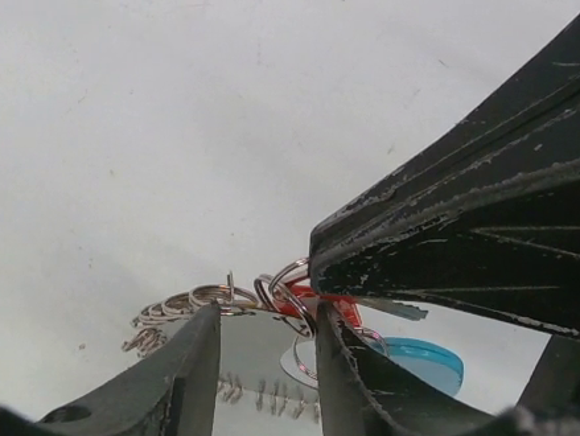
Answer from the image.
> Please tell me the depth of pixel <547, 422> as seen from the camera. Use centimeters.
approx. 3.4 cm
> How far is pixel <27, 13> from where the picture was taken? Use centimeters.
approx. 47.0 cm
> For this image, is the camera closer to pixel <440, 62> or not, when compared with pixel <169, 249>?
no
